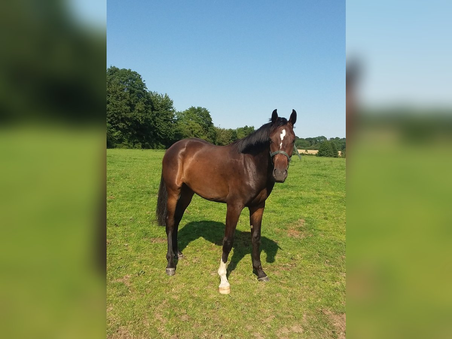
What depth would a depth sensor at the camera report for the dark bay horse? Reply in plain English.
11.1 feet, roughly.
